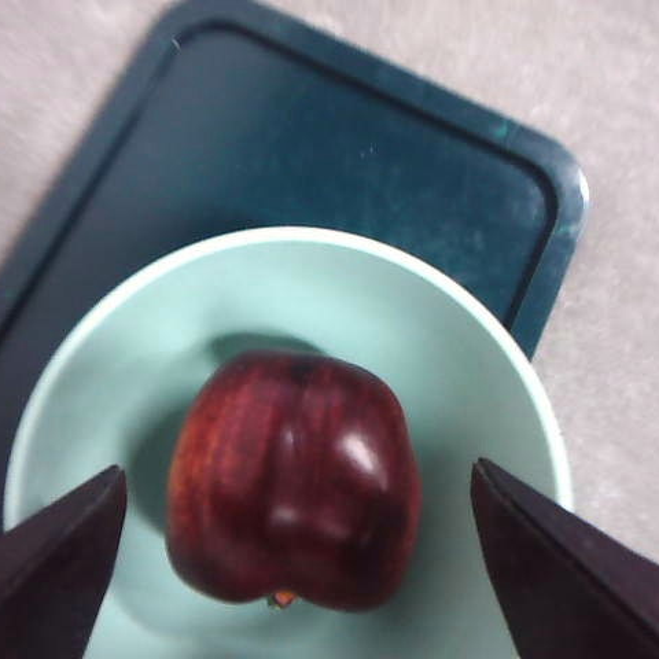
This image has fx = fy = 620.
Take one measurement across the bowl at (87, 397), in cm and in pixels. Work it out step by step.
Real span ≈ 12.6 cm
Edges: (14, 443), (563, 443)
Span in pixels = 563 − 14 = 549 px
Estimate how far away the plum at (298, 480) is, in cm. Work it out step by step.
Real span ≈ 6.1 cm
Edges: (170, 471), (420, 489)
Span in pixels = √((420 − 170)² + (489 − 471)²) = 251 px
Depth = focal length × real span ÷ span in pixels = 620 × 6.1 ÷ 251 = 15.1 cm
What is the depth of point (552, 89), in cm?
23.2
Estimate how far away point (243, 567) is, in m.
0.141
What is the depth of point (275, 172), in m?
0.216
